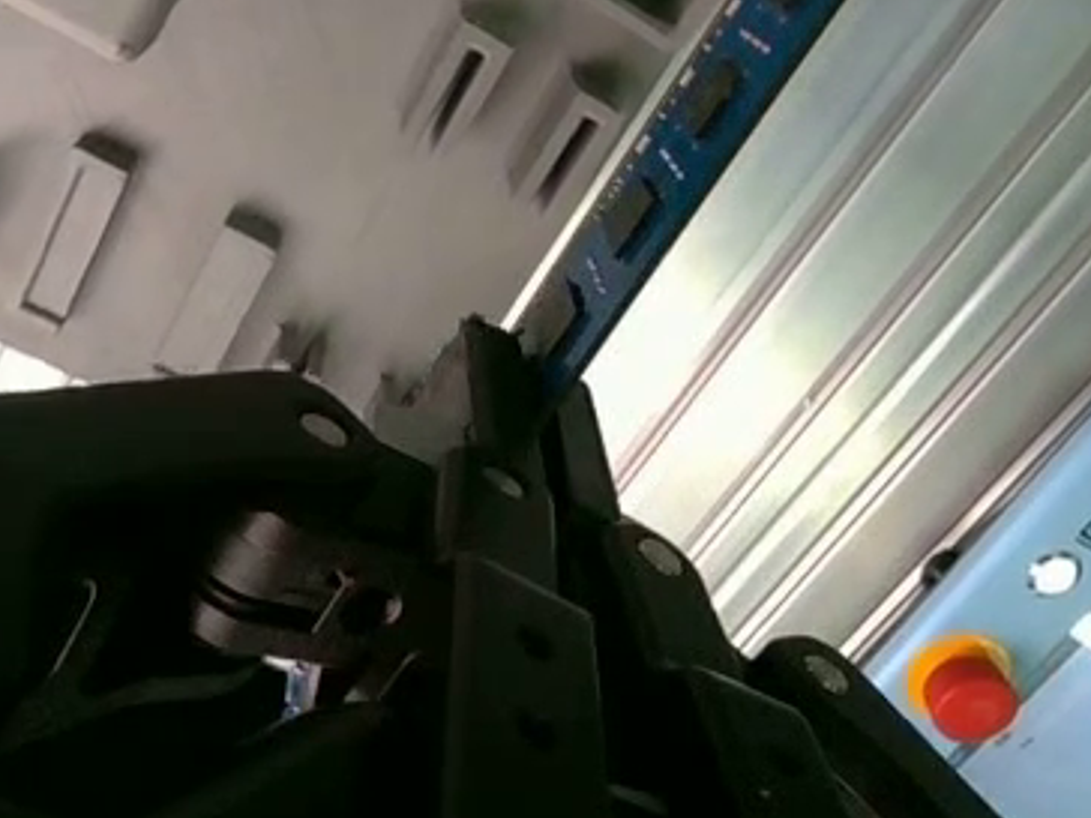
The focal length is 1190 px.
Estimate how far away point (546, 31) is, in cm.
33.0
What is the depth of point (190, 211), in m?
0.354
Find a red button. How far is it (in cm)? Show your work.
Pixel: (972, 699)
Opposite edges: (946, 664), (994, 736)
Size in the image = √((994 - 946)² + (736 - 664)²) = 87 px
Actual size ≈ 3.0 cm
Distance from the camera = focal length × actual size / size in the image = 1190 × 3.0 / 87 = 41.0 cm
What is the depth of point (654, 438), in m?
0.403
